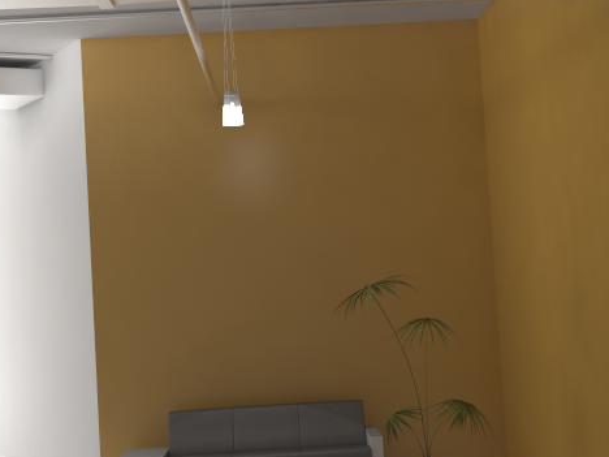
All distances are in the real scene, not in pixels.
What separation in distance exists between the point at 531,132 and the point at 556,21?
1.28 metres

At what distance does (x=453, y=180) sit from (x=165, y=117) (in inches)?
117

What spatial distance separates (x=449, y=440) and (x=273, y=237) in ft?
8.81

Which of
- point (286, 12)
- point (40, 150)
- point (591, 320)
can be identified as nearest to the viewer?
point (591, 320)

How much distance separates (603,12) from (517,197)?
3.16 metres

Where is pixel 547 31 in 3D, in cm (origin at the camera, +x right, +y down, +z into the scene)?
(188, -152, 888)

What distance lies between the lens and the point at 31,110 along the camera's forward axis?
13.0m

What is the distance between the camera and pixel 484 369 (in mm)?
11595

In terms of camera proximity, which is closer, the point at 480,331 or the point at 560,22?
the point at 560,22

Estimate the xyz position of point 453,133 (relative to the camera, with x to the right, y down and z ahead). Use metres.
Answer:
(1.51, -0.97, 11.68)

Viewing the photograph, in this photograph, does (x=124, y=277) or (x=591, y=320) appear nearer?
(x=591, y=320)

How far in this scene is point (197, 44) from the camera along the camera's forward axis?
8.58m

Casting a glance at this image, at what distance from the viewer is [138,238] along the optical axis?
38.0 ft

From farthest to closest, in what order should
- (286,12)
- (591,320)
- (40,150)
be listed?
(40,150) → (286,12) → (591,320)

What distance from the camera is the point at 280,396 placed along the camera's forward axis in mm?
11541

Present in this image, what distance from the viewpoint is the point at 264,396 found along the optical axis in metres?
11.5

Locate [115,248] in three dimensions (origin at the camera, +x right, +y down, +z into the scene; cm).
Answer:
(-189, 19, 1156)

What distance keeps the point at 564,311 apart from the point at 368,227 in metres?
3.12

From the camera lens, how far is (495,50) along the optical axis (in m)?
10.9

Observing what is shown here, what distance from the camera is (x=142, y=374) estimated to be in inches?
453

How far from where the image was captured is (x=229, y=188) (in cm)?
1161

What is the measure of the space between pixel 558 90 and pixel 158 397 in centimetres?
519
